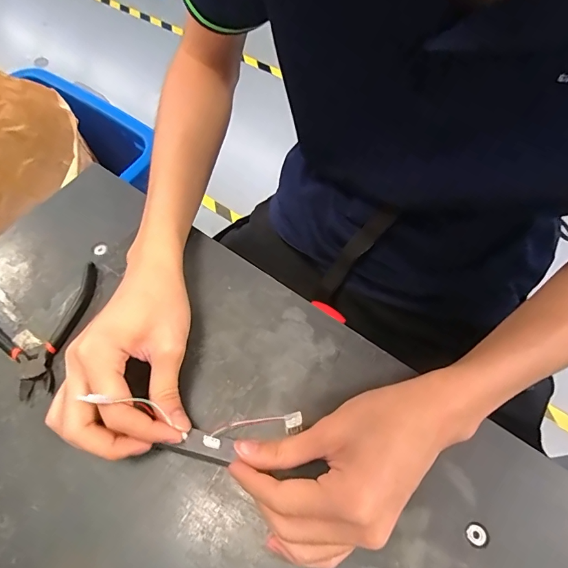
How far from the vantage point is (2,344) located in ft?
1.11

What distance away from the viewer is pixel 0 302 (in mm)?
361

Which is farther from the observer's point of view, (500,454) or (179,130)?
(179,130)

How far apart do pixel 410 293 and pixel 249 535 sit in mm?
303

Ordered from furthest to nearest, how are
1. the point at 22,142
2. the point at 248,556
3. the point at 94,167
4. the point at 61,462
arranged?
the point at 22,142
the point at 94,167
the point at 61,462
the point at 248,556

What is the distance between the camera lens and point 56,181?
101.2 centimetres

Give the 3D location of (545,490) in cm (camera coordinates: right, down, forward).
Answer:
(17.4, 13.7, 26.7)

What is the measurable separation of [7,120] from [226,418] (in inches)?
34.42

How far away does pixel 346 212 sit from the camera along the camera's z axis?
1.504ft

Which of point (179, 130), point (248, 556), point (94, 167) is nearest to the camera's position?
point (248, 556)

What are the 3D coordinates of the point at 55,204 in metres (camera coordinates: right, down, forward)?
(-0.246, -0.085, 0.424)

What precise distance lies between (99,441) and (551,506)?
298 millimetres

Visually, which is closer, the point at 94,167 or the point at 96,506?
the point at 96,506

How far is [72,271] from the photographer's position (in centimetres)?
37.6

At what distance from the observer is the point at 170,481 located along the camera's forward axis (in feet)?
0.91

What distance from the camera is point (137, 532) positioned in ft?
0.87

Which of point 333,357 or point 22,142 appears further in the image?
point 22,142

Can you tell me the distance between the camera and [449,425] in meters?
0.25

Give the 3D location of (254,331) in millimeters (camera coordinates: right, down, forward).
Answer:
(-25, 40, 334)

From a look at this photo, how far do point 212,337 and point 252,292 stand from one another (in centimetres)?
5.3

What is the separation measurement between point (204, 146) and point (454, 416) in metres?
0.32

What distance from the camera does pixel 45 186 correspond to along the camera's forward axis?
992mm

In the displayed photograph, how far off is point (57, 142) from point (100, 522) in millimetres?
895
